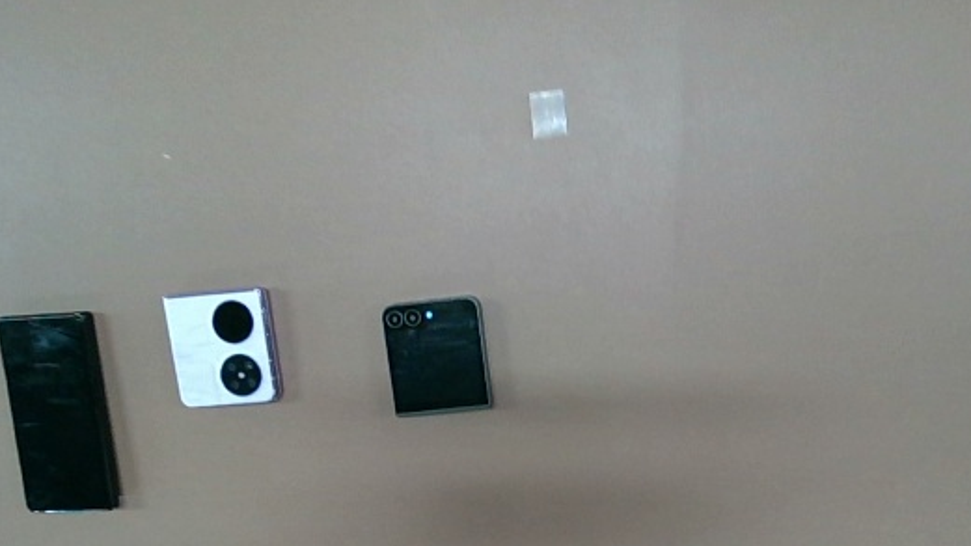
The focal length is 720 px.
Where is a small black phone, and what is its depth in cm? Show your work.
Position in the image: (47, 349)
Edge pixels: (44, 316), (74, 509)
Apparent span = √((74 − 44)² + (509 − 316)²) = 195 px
Physical span ≈ 15.4 cm
Depth = focal length × physical span / apparent span = 720 × 15.4 / 195 = 56.9 cm
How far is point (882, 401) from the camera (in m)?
0.527
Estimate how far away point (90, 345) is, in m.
0.549
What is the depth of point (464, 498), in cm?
55.9
